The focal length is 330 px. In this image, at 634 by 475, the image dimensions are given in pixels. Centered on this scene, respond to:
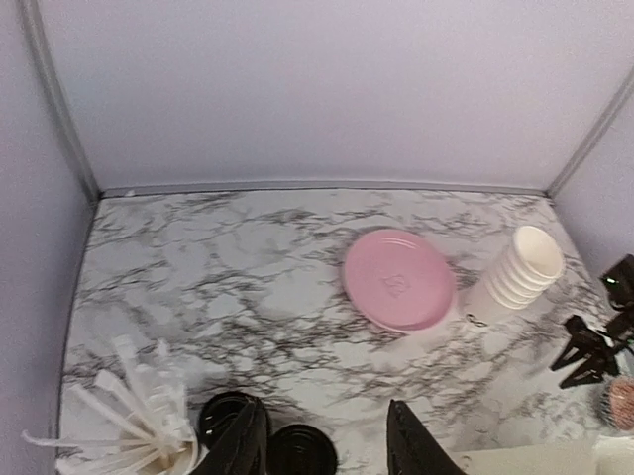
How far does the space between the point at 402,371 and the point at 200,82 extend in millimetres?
554

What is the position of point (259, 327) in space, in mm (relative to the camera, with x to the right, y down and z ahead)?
(-95, 122, 478)

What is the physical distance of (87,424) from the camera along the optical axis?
34.8 centimetres

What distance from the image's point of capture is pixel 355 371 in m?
0.456

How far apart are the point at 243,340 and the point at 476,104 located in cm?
59.5

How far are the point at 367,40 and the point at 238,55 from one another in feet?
0.664

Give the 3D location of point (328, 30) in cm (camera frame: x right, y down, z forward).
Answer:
(0.8, -32.4, 43.7)

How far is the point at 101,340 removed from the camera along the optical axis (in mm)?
424

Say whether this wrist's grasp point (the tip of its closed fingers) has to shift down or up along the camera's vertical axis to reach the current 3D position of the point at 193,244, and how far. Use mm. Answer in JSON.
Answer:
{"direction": "up", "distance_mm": 52}

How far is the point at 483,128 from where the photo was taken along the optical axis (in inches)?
24.16

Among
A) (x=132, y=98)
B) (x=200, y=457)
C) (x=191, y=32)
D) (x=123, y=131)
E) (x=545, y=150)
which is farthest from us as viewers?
(x=545, y=150)

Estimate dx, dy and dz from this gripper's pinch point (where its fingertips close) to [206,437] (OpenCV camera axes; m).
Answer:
(-0.143, 0.182, 0.250)

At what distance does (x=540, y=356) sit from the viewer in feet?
1.622

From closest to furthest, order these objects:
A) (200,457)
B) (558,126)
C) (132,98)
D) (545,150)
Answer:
(200,457), (132,98), (558,126), (545,150)

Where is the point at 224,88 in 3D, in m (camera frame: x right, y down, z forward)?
(-0.163, -0.257, 0.496)

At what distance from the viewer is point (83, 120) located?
1.555ft

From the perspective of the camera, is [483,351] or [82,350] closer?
[82,350]

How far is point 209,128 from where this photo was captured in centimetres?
55.4

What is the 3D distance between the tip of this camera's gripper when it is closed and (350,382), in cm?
38.3

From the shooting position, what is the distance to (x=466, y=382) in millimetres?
459

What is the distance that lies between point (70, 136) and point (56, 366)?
1.288ft

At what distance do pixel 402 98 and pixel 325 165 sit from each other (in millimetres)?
206

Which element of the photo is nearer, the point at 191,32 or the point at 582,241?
the point at 191,32

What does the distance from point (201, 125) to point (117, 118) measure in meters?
0.162

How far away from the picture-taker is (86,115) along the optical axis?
0.470m

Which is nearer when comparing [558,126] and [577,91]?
[577,91]

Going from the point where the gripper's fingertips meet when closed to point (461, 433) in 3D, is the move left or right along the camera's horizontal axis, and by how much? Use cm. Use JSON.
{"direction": "right", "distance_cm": 20.2}
